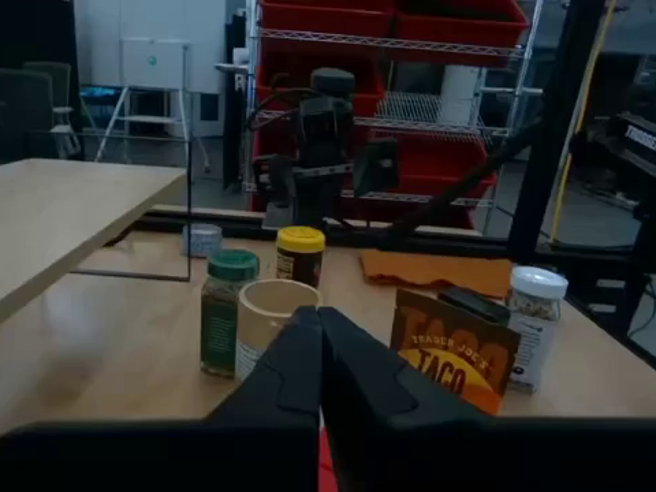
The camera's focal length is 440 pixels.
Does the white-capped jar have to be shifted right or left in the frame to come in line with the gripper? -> left
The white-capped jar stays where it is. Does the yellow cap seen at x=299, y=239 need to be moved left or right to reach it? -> right
